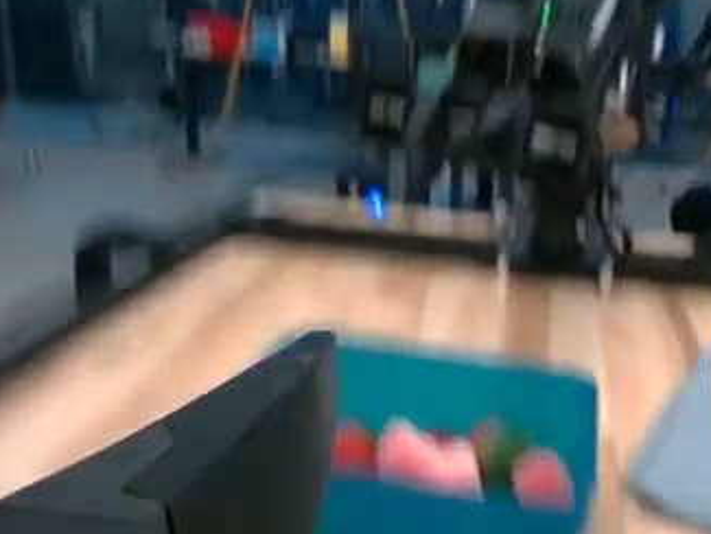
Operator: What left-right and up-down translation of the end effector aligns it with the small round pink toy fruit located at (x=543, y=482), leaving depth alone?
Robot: right: 3.3cm, down: 19.2cm
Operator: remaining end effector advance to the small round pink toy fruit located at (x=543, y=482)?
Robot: approx. 20.7cm
